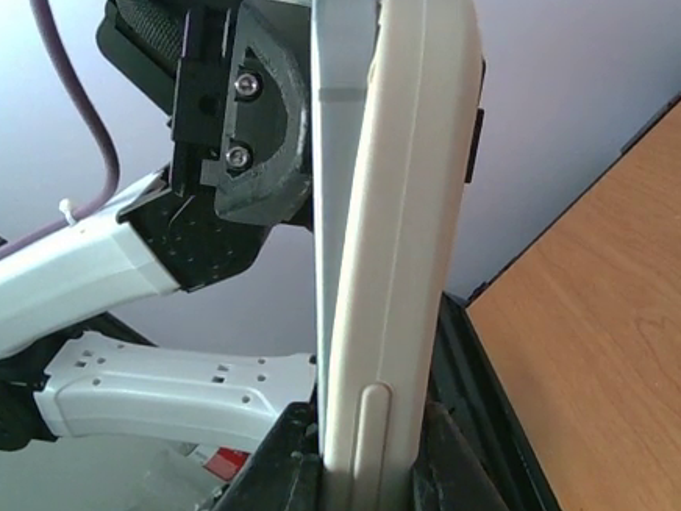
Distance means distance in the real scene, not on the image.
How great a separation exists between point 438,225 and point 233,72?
5.25 inches

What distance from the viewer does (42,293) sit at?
0.372 metres

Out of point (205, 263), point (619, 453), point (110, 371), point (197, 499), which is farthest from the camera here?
point (197, 499)

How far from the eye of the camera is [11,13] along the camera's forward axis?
1.979 feet

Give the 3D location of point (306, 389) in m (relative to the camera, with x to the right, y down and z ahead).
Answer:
(-0.022, 0.086, 0.403)

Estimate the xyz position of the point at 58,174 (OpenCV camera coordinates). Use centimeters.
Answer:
(-30.6, -8.9, 66.6)

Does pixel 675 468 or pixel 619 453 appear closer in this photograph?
pixel 675 468

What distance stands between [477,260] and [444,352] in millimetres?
147

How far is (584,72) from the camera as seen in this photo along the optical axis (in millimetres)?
639

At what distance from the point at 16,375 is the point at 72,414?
4.6 centimetres

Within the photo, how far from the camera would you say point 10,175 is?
665 millimetres

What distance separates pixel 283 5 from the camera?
0.176 metres

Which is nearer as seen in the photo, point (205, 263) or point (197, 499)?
point (205, 263)

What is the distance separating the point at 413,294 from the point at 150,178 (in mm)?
285

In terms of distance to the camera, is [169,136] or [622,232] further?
[169,136]

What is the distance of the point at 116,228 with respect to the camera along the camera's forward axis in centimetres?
32.6

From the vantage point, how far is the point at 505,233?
708 mm

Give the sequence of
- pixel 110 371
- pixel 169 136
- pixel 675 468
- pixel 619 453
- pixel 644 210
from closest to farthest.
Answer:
pixel 675 468 → pixel 619 453 → pixel 110 371 → pixel 644 210 → pixel 169 136

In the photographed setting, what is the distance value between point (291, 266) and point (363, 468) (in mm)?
648

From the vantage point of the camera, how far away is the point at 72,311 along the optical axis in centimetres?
37.6

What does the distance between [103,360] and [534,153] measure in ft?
1.599

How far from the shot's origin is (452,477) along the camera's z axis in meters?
0.070

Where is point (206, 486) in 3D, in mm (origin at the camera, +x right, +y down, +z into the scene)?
(-173, 299, 817)
